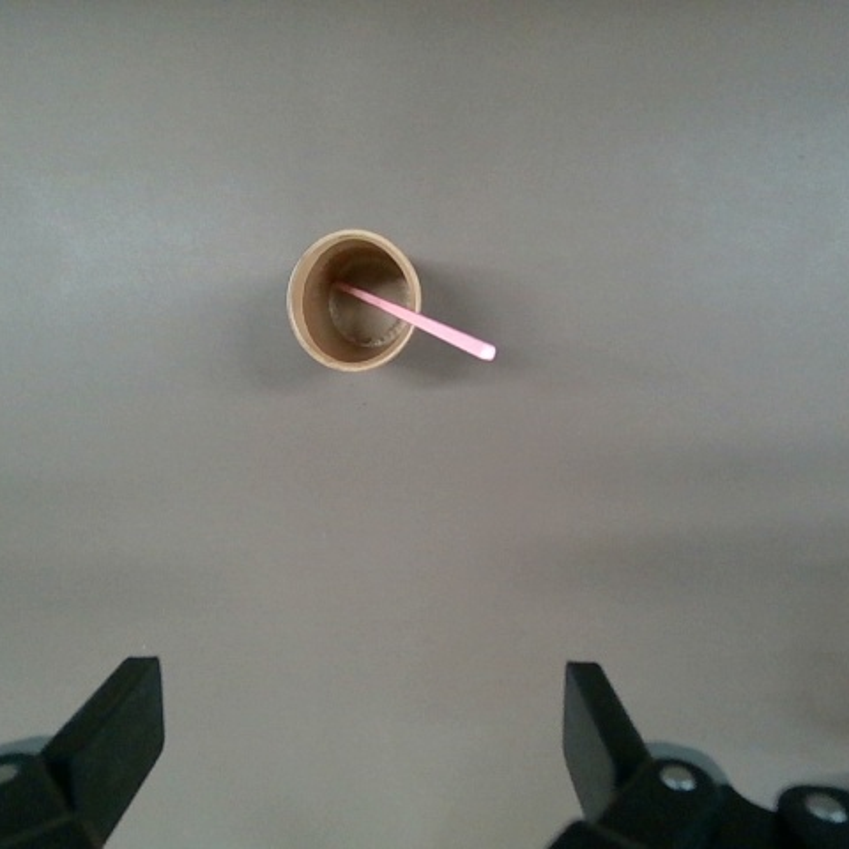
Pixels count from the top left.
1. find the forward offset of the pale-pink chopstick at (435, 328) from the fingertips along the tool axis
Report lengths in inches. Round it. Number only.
9
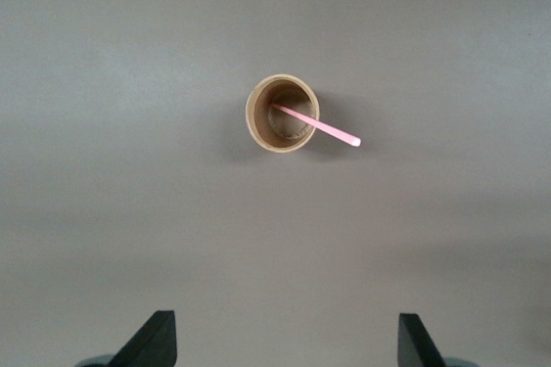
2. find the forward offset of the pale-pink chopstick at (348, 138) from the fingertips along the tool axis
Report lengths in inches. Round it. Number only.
8
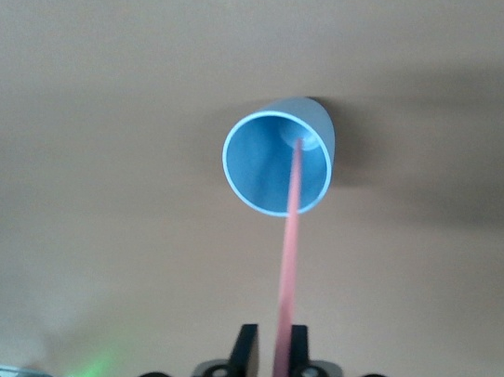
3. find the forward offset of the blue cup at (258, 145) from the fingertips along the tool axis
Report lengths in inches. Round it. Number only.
6
